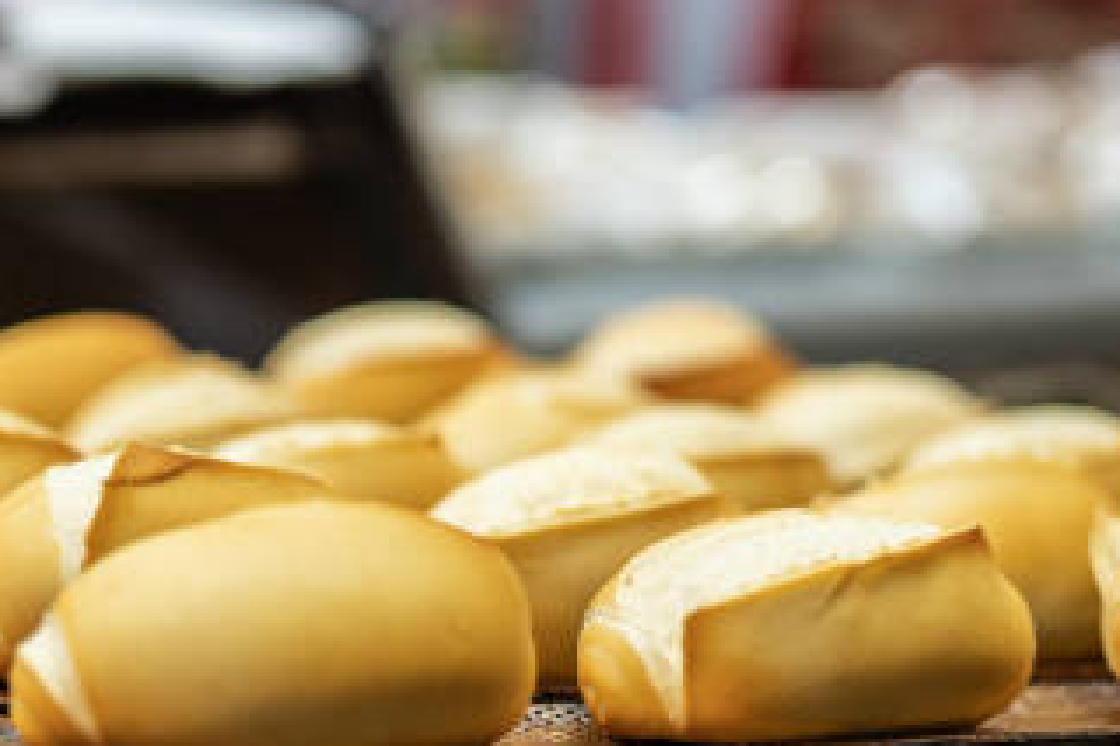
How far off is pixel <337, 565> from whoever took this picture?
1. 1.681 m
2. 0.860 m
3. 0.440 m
2
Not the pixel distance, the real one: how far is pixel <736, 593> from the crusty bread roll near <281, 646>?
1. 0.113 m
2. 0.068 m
1
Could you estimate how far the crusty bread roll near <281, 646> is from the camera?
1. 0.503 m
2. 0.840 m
2
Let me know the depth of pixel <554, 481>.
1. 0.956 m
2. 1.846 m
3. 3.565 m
1
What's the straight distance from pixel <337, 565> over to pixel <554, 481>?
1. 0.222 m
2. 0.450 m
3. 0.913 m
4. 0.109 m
4
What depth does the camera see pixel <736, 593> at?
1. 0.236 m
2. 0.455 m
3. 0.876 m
3
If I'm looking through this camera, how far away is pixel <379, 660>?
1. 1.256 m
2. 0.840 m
2
